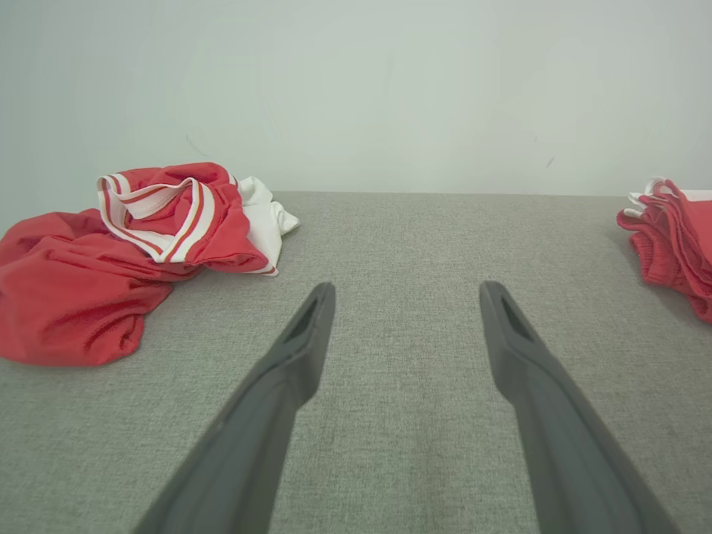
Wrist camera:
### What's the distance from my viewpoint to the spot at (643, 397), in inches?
6.9

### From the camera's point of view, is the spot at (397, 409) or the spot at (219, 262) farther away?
spot at (219, 262)

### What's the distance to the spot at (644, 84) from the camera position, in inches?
19.6

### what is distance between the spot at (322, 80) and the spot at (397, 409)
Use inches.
20.5

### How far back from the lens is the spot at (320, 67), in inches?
21.6

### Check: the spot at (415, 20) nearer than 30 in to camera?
yes

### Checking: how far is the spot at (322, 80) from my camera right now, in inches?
21.9

